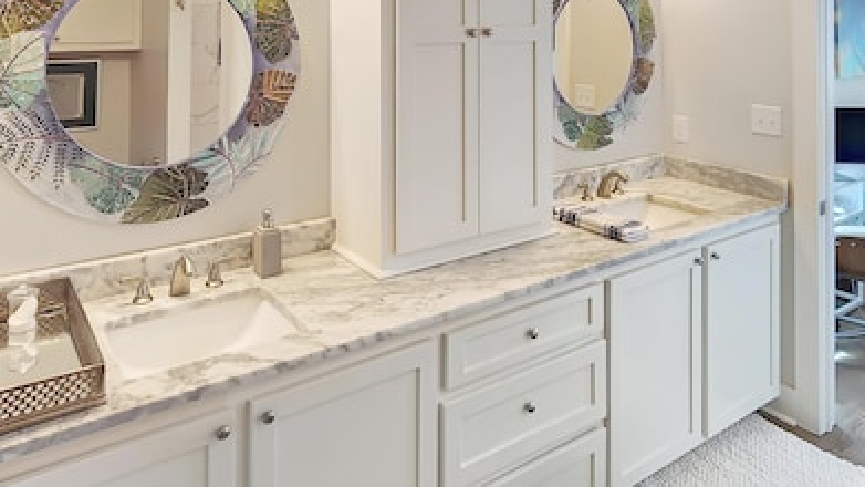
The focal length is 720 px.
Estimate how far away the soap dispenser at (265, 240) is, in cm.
200.0
